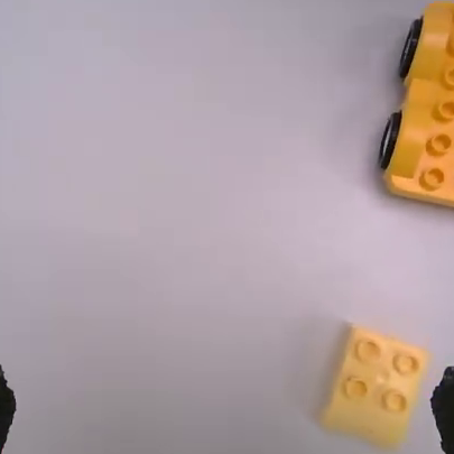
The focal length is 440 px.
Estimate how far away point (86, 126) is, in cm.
24.5
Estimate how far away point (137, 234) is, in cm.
23.0
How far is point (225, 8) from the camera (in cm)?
24.4
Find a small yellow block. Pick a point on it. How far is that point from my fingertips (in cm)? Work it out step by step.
Where the fingertips would meet: pixel (221, 390), depth ≈ 9.5 cm
Small yellow block: pixel (374, 392), depth ≈ 18.1 cm
Ahead = object depth − fingertip depth = 18.1 − 9.5 = 8.6 cm
Right of the fingertips ≈ 6.4 cm
Down from the fingertips ≈ 3.2 cm
Total distance = √(ahead² + right² + down²) = √(8.6² + 6.4² + 3.2²) = 11.2 cm
